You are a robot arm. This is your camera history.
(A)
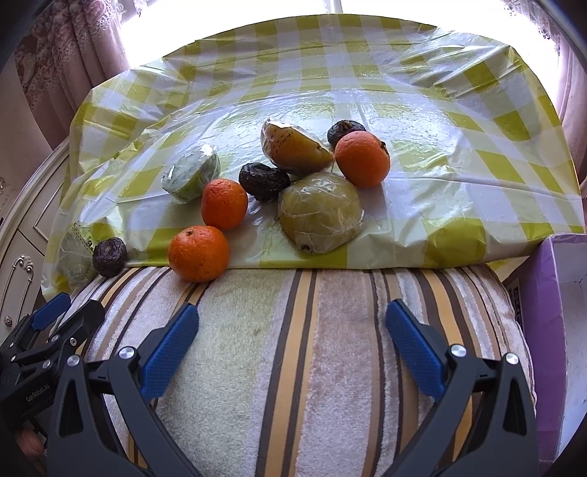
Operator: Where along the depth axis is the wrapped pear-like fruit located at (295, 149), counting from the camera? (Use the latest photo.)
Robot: I'd say 14.4 centimetres.
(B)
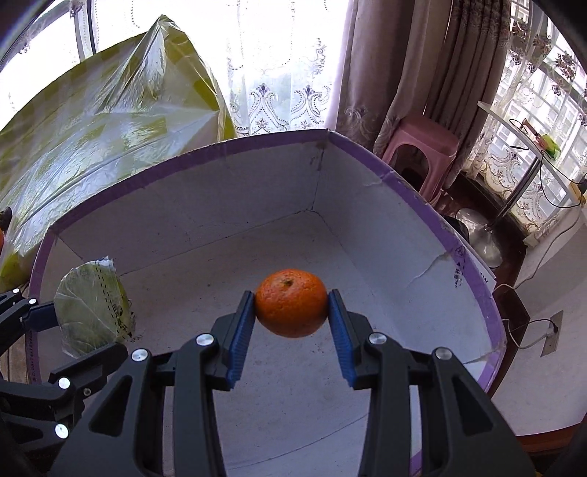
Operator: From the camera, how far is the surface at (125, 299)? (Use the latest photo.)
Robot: About 10.0 centimetres from the camera.
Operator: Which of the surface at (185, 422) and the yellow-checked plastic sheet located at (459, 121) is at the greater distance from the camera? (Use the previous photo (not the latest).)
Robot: The yellow-checked plastic sheet located at (459, 121) is farther.
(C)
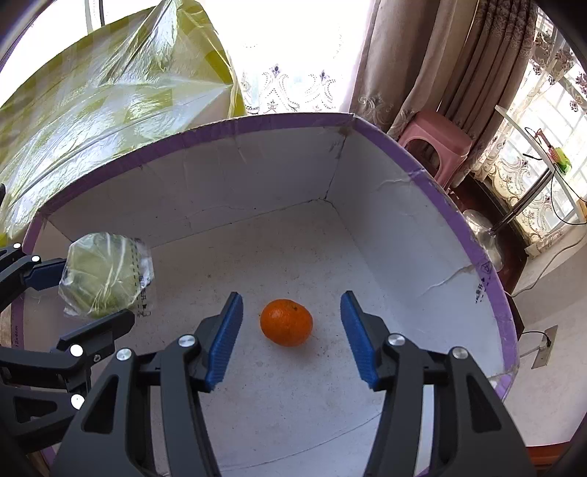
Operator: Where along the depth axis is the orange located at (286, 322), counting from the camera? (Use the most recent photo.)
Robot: Estimated at 15.2 centimetres.
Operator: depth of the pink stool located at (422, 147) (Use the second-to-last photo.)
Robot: 76.2 centimetres.
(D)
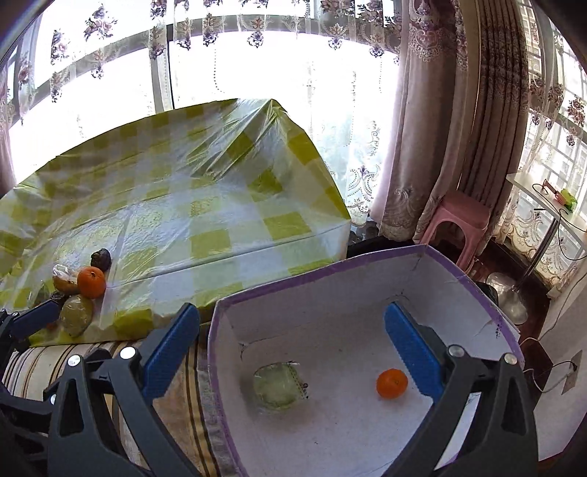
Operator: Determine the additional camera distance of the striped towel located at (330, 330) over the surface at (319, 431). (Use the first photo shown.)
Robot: 3.5 centimetres.
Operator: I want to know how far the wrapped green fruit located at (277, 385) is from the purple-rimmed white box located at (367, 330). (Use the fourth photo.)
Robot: Around 16.2 centimetres, point to point.
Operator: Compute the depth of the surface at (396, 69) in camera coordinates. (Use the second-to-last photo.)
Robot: Close to 59.7 centimetres.
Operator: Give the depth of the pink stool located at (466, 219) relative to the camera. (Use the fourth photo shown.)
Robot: Maybe 80.8 centimetres.
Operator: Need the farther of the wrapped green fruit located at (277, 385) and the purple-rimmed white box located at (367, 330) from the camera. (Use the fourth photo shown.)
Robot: My answer is the purple-rimmed white box.
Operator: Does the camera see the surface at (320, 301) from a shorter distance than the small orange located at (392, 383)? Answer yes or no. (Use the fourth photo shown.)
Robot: no
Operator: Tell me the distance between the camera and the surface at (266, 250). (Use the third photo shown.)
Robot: The depth is 22.2 centimetres.
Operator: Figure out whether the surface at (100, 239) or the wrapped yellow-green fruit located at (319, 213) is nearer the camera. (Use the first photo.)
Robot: Closer: the wrapped yellow-green fruit located at (319, 213)
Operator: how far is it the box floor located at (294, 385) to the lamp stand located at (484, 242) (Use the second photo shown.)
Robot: Close to 141.4 centimetres.
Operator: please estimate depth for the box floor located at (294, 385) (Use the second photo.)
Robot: Estimated at 17.0 centimetres.
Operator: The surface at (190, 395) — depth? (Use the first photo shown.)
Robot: It's roughly 7.6 centimetres from the lens.
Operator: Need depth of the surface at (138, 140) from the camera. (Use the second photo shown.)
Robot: The camera is 19.3 centimetres from the surface at (138, 140).
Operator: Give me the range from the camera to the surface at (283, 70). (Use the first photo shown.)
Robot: The surface at (283, 70) sits about 41.4 centimetres away.
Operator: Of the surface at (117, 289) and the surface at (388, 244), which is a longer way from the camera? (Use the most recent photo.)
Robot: The surface at (388, 244).
